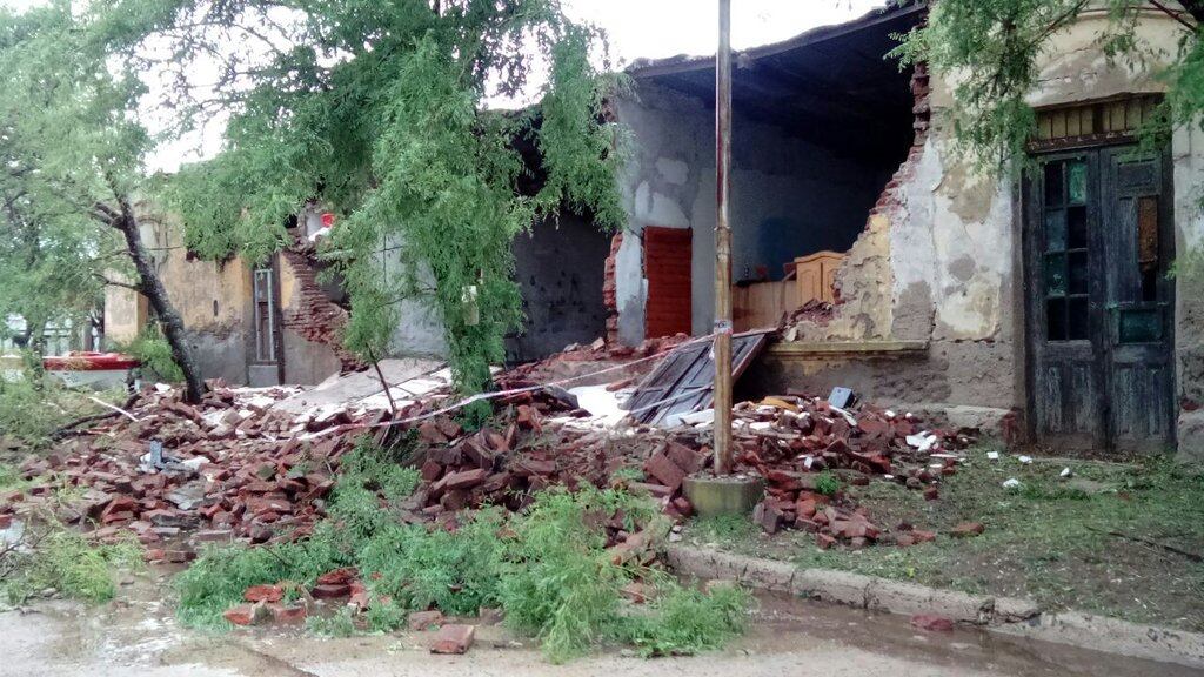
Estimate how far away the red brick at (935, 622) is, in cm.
518.8
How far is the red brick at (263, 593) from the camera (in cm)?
570.3
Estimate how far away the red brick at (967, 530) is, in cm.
649.8
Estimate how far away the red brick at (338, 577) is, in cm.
604.1
